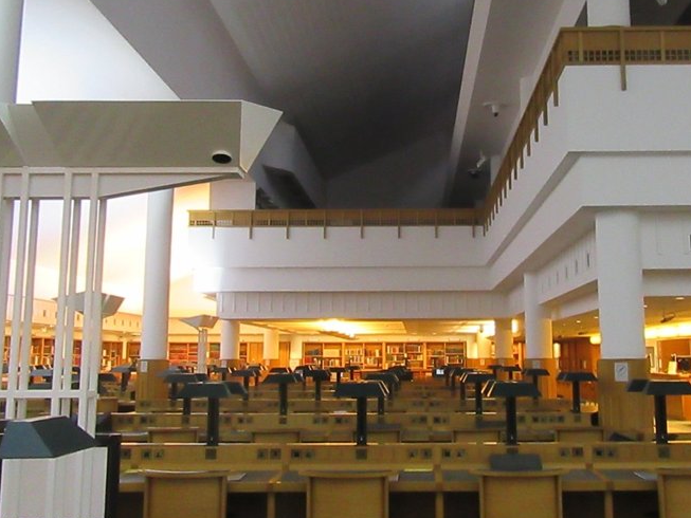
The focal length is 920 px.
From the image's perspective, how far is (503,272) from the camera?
15.7 meters

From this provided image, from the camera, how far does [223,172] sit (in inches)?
141

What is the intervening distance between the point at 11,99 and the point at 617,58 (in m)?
5.27

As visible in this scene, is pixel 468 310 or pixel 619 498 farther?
pixel 468 310

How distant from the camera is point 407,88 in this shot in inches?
858

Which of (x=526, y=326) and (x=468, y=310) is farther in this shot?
(x=468, y=310)

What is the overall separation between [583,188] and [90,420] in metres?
5.32

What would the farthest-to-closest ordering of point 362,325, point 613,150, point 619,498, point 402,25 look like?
point 362,325
point 402,25
point 613,150
point 619,498

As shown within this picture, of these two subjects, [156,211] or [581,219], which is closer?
[581,219]

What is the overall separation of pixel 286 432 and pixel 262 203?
14.1 metres

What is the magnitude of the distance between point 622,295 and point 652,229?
2.23 ft

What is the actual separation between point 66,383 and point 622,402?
5693 millimetres

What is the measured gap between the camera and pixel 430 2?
16.5m

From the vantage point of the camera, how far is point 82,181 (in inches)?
145

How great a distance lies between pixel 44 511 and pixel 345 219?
15.3 m

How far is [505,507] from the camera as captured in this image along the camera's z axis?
4.82m

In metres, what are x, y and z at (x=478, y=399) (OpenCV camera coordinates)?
(1.34, 1.40, 9.26)

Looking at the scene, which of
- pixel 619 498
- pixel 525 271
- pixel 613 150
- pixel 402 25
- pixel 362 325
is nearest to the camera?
pixel 619 498

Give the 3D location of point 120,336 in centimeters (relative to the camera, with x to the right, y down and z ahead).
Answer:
(-603, 206, 2544)

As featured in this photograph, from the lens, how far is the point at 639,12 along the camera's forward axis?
37.7 ft

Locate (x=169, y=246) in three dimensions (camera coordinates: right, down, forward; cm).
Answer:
(-280, -21, 1500)

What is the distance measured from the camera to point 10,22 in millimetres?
8124

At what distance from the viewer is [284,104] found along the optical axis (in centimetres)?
1970
